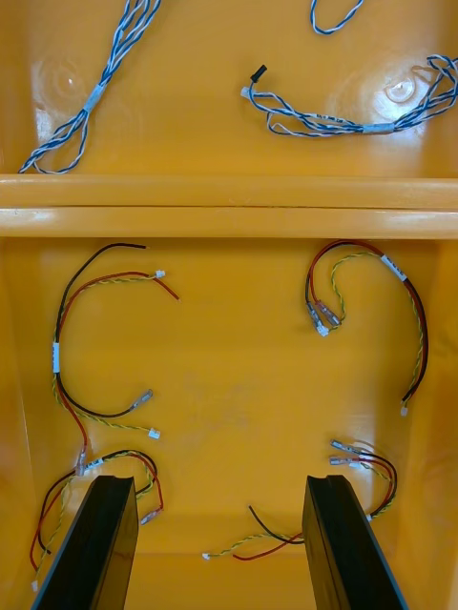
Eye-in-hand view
Checking: how far is point (x=27, y=325) from my camera right now? A rough figure will do.
27 cm, roughly.
What's the extra depth of point (x=108, y=111) beyond point (x=121, y=205)? A rough figure will do.
About 5 cm further away.
What distance separates point (x=285, y=15) from the camera? A rough figure will do.
Depth: 22 cm.
From this vantage point, how far off is point (x=264, y=394)? A rough figure will do.
I'd say 28 cm.
How far away from the viewer does point (x=290, y=256) sit? A rough figure will do.
Close to 26 cm.
Estimate how far from the lens point (x=72, y=494) is. A rough figure will do.
30 cm, roughly.
Say how far point (x=72, y=494) is from point (x=27, y=325). A rough figure will do.
Estimated: 14 cm.
What distance separates point (x=264, y=394) from point (x=285, y=15)? A rough figure will do.
About 25 cm apart.
